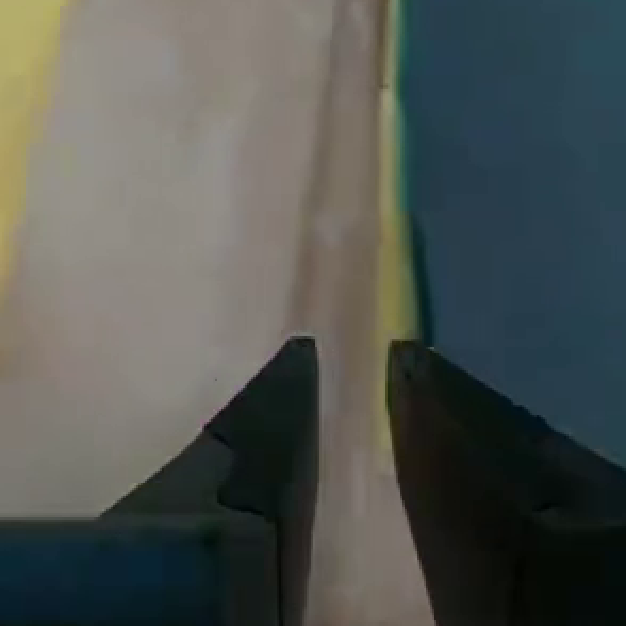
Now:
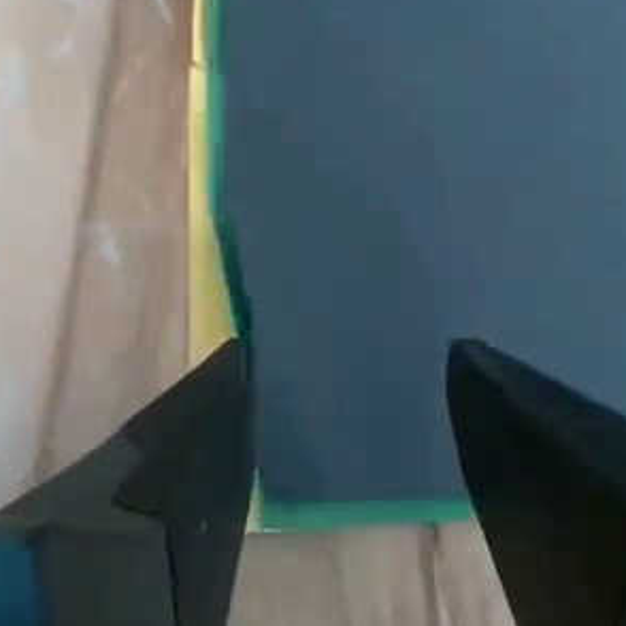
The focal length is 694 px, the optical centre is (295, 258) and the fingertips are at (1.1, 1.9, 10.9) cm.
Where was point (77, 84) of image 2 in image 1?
[305, 96]
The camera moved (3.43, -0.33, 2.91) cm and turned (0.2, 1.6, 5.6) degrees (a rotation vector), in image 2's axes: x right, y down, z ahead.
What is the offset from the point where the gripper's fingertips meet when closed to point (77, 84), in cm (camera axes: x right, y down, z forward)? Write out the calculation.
Match in image 1: (305, 96)
Lens distortion: small
Without the rotation = (305, 96) rotated by (-0.2, -1.6, -5.6) degrees = (270, 99)
Disparity in x = 270 - 77 = 193 px
Pixels from centre = 270 - 295 = -25 px
Depth = (focal length * move right - pixels from centre * move ahead) / disparity = (694 * 3.43 - (-25) * 2.91) / 193 = (2380.42 - (-72.75)) / 193 = 2453.17 / 193 = 12.7 cm
Right of the camera = (x - centre x) * depth / focal length = (77 - 295) * 12.7 / 694 = -4.0 cm
Down from the camera = (y - centre y) * depth / focal length = (84 - 258) * 12.7 / 694 = -3.2 cm
From the fingertips = (right, down, depth) - fingertips = (-4.0, -3.2, 12.7) - (1.1, 1.9, 10.9) = (-5.1, -5.1, 1.8) cm
Between the fingers? no
